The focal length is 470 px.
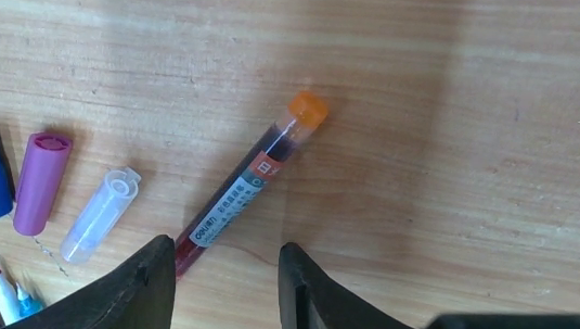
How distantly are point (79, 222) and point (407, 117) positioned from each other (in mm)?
105

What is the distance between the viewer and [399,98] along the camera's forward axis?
4.79 inches

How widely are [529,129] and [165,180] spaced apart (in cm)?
10.2

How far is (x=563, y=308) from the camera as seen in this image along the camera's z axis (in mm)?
141

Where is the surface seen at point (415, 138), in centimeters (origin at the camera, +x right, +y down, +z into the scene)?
(3.2, -0.7, 12.6)

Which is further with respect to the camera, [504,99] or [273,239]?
[273,239]

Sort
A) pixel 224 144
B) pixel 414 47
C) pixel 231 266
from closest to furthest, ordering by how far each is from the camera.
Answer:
pixel 414 47, pixel 224 144, pixel 231 266

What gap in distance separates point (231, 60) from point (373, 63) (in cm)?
3.7

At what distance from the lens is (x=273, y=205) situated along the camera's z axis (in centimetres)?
14.3

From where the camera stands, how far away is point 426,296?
0.487ft

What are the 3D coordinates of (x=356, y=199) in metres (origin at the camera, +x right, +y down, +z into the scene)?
(0.019, 0.010, 0.137)

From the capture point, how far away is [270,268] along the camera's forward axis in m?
0.154

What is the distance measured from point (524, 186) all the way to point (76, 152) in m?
0.133

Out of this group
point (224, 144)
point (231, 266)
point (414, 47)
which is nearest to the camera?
point (414, 47)

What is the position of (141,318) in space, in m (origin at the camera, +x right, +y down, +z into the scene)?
(-0.032, 0.033, 0.097)

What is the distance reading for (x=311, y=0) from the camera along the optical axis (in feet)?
0.376

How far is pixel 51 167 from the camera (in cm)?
13.9

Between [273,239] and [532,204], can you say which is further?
[273,239]

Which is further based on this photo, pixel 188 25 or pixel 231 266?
pixel 231 266

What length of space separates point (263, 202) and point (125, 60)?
0.058 m

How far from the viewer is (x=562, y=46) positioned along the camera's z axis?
11.1 cm

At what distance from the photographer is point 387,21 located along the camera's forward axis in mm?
114
